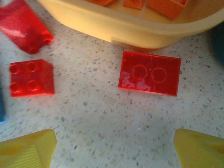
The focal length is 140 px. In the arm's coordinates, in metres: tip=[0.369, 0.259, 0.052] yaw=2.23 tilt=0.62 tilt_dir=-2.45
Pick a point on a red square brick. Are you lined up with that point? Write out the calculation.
Red square brick: pixel (31, 77)
Going straight down, the gripper lands at: (115, 128)
Gap right in the image ≈ -0.071 m
Gap up in the image ≈ 0.045 m
Image right, in the arm's axes = (cos(yaw), sin(yaw)) = (cos(2.23), sin(2.23)) = (-0.612, 0.790)
Image up, in the arm's axes = (-sin(yaw), cos(yaw)) = (-0.790, -0.612)
Move = gap right × image right + gap up × image up = -0.071 × (-0.612, 0.790) + 0.045 × (-0.790, -0.612) = (0.008, -0.084) m
New position = tip + move = (0.369, 0.259) + (0.008, -0.084) = (0.377, 0.175) m
Distance to move = √(0.008² + (-0.084)²) = 0.084 m
Lined up (within 0.02 m)? 0.084 ≥ 0.02, so no
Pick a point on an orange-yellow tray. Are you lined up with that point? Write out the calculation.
Orange-yellow tray: pixel (122, 30)
Going straight down, the gripper lands at: (115, 128)
Gap right in the image ≈ 0.007 m
Gap up in the image ≈ 0.066 m
Image right, in the arm's axes = (cos(yaw), sin(yaw)) = (cos(2.23), sin(2.23)) = (-0.612, 0.790)
Image up, in the arm's axes = (-sin(yaw), cos(yaw)) = (-0.790, -0.612)
Move = gap right × image right + gap up × image up = 0.007 × (-0.612, 0.790) + 0.066 × (-0.790, -0.612) = (-0.056, -0.035) m
New position = tip + move = (0.369, 0.259) + (-0.056, -0.035) = (0.313, 0.224) m
Distance to move = √((-0.056)² + (-0.035)²) = 0.066 m
Lined up (within 0.02 m)? 0.066 ≥ 0.02, so no
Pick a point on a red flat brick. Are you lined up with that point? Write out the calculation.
Red flat brick: pixel (149, 77)
Going straight down, the gripper lands at: (115, 128)
Gap right in the image ≈ 0.029 m
Gap up in the image ≈ 0.042 m
Image right, in the arm's axes = (cos(yaw), sin(yaw)) = (cos(2.23), sin(2.23)) = (-0.612, 0.790)
Image up, in the arm's axes = (-sin(yaw), cos(yaw)) = (-0.790, -0.612)
Move = gap right × image right + gap up × image up = 0.029 × (-0.612, 0.790) + 0.042 × (-0.790, -0.612) = (-0.051, -0.003) m
New position = tip + move = (0.369, 0.259) + (-0.051, -0.003) = (0.318, 0.256) m
Distance to move = √((-0.051)² + (-0.003)²) = 0.051 m
Lined up (within 0.02 m)? 0.051 ≥ 0.02, so no
